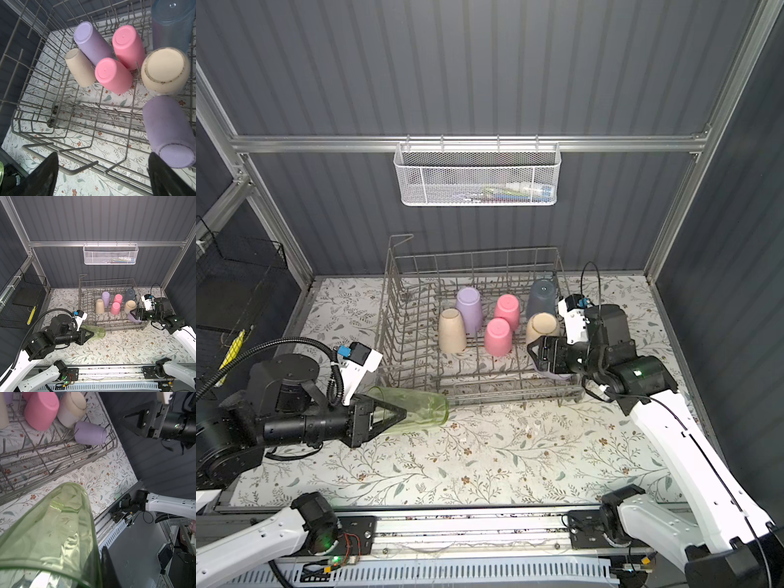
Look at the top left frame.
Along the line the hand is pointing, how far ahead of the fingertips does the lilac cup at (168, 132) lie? 5.7 cm
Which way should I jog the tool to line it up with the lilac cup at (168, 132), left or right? right
